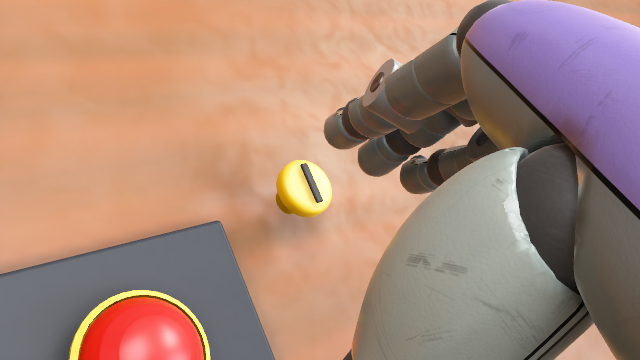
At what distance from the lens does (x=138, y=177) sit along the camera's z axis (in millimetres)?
350

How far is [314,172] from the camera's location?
367mm

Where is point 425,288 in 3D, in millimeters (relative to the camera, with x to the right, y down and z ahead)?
(15, 16, 86)

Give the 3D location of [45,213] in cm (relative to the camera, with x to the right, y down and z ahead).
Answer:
(-14.3, 1.7, 31.2)

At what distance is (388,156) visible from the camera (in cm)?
20.3

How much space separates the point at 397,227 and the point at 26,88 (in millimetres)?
266

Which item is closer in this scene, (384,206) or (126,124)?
(126,124)

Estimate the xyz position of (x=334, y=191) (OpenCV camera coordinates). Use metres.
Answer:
(0.010, 0.008, 0.430)

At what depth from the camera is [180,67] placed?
402 millimetres

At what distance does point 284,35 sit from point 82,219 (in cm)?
22.6

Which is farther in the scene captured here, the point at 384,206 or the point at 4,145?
the point at 384,206

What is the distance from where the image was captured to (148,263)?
0.32 meters

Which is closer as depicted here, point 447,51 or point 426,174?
point 447,51

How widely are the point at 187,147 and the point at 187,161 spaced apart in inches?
0.40

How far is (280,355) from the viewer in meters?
0.35

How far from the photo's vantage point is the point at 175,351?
0.28 m

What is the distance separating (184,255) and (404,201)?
196 mm

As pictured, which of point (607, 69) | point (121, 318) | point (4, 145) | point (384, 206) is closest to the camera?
point (607, 69)

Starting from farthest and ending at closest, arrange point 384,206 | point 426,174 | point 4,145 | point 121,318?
point 384,206, point 4,145, point 121,318, point 426,174

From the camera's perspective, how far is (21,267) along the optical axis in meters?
0.29

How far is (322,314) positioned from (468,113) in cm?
23.8

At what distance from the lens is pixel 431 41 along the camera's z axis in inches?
23.06

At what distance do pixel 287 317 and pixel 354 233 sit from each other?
87 mm
